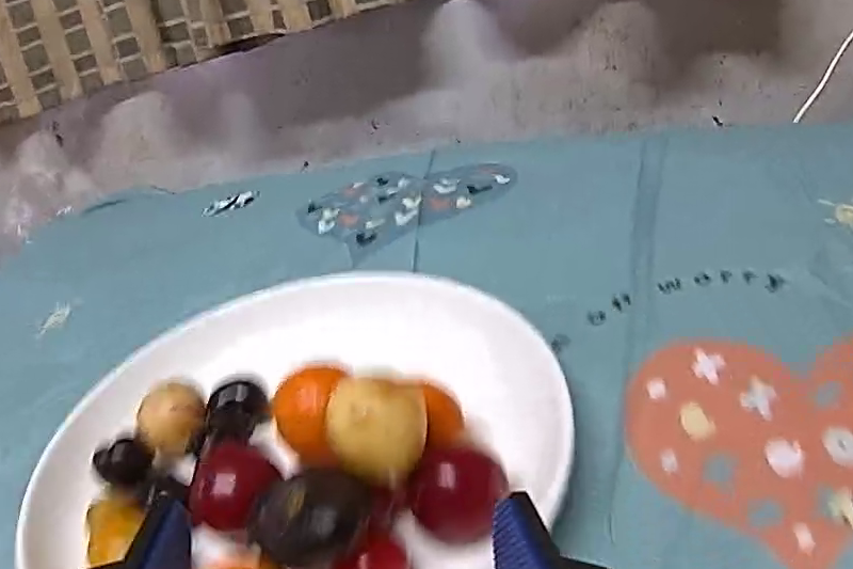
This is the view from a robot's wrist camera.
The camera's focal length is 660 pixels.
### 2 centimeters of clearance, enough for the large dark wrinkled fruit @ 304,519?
no

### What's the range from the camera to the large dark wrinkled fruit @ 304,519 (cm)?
21.3 centimeters, roughly.

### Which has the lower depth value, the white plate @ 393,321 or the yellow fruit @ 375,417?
The yellow fruit.

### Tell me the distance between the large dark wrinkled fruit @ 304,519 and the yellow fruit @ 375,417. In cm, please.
approx 4.2 centimeters

